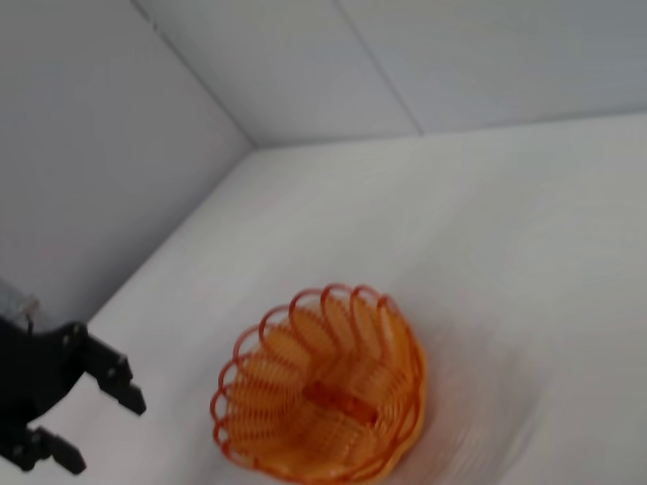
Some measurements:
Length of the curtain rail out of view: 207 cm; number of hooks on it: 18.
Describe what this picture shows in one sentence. An orange woven basket with a looped rim sits on a white surface near pale walls, with a dark gripper visible at the left edge.
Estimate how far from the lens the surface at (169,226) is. 901 millimetres
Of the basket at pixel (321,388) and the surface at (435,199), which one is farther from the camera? The surface at (435,199)
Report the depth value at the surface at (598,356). 324 millimetres
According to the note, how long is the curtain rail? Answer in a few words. 207 cm
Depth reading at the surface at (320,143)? 789 millimetres
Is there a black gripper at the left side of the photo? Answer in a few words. Yes, there is.
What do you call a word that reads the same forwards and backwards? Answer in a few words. A palindrome
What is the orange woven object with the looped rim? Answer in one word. Basket
